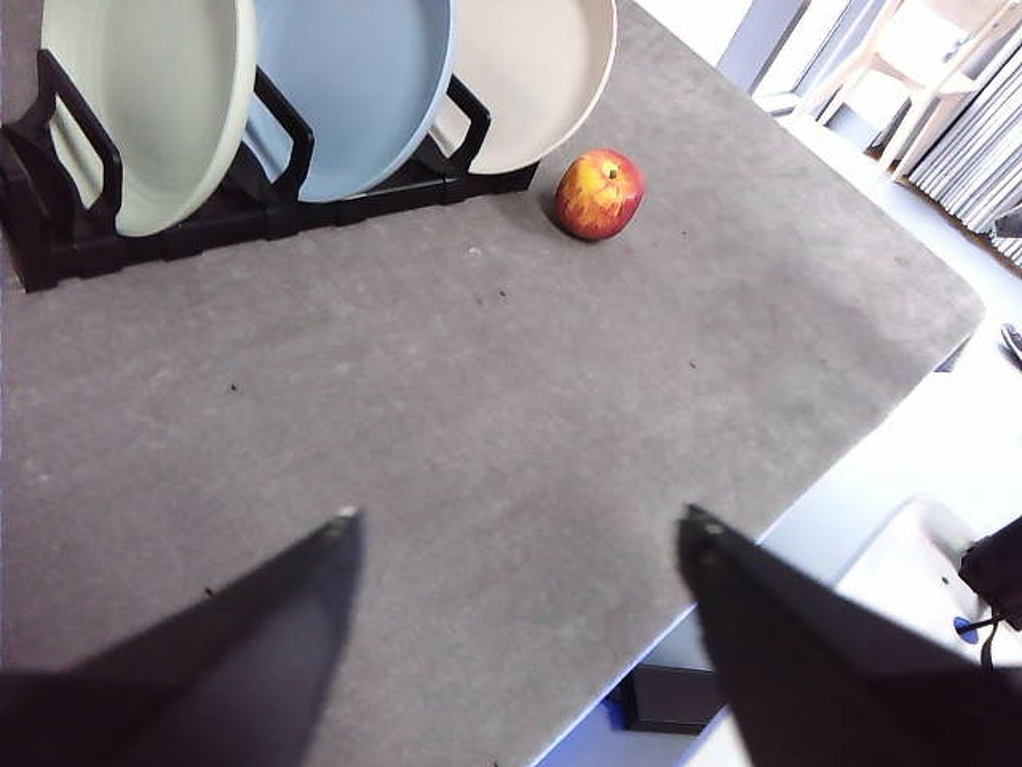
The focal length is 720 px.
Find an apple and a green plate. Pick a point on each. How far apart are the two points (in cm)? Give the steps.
Apple: pixel (599, 192), depth ≈ 59.1 cm
Green plate: pixel (144, 104), depth ≈ 43.8 cm
Gap in the image plane ≈ 29.0 cm
Depth gap = 59.1 − 43.8 = 15.3 cm
Straight-line distance = √(gap in the image plane² + depth gap²) = √(29.0² + 15.3²) = 32.8 cm
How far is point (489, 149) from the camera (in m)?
0.597
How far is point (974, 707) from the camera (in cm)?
6.1
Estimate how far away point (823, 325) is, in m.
0.691
